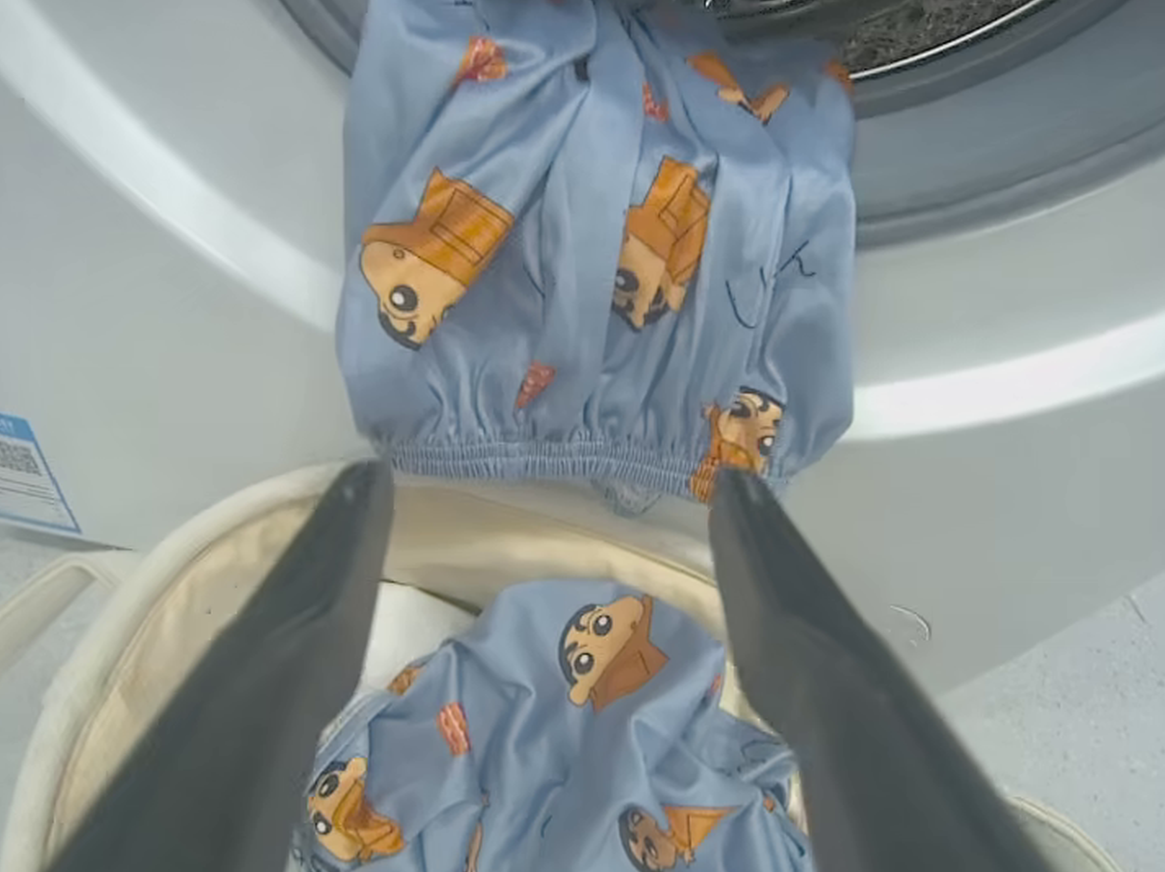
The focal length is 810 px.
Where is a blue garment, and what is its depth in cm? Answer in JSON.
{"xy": [587, 338], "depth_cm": 25.6}
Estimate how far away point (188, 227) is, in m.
0.27
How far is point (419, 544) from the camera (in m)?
0.35
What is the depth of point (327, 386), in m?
0.32
